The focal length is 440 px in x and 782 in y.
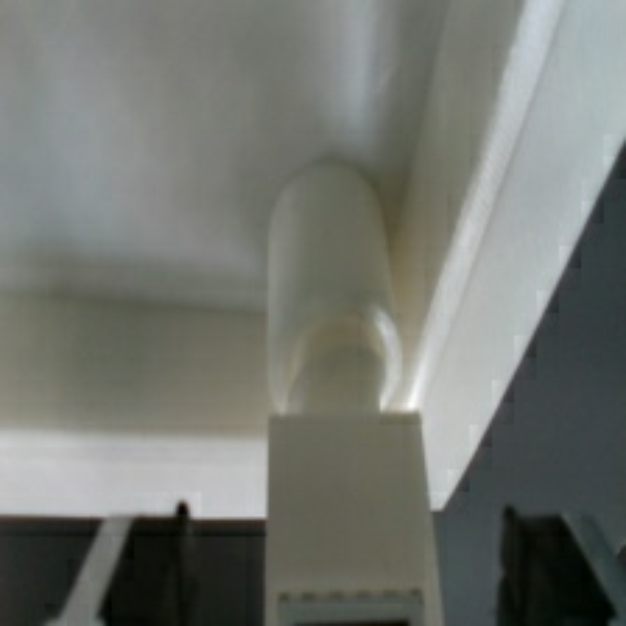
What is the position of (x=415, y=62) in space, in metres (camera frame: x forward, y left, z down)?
(0.102, -0.022, -0.032)

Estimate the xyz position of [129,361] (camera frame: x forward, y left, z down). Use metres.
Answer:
(0.123, 0.052, 0.008)

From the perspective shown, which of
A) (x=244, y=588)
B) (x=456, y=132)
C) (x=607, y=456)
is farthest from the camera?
(x=244, y=588)

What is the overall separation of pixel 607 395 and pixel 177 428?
0.544ft

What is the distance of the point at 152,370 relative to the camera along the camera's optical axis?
12.3 cm

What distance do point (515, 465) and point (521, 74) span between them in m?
0.149

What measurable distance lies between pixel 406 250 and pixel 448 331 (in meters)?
0.018

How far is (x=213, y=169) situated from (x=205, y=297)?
0.091ft

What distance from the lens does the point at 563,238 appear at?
0.092 meters

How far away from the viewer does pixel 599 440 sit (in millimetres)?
194

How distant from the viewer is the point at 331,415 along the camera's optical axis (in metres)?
0.089

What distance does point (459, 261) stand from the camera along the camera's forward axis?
93 mm

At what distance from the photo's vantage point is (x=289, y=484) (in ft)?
0.277

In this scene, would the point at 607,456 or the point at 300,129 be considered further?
the point at 607,456

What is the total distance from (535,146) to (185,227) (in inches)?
3.31

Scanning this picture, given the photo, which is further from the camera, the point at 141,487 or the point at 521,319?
the point at 141,487

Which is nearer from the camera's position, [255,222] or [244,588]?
[255,222]

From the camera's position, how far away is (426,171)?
10.5 cm

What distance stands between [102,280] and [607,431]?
201 mm

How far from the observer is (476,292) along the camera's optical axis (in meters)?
0.098

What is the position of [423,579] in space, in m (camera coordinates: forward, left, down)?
(0.079, -0.019, 0.027)

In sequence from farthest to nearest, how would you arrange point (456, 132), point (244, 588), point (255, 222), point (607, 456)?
1. point (244, 588)
2. point (607, 456)
3. point (255, 222)
4. point (456, 132)

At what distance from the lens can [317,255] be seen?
10.2cm
